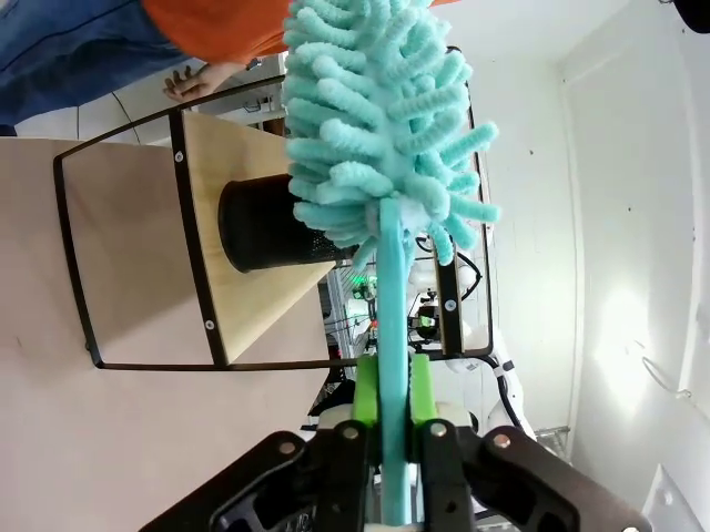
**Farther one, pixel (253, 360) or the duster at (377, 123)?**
pixel (253, 360)

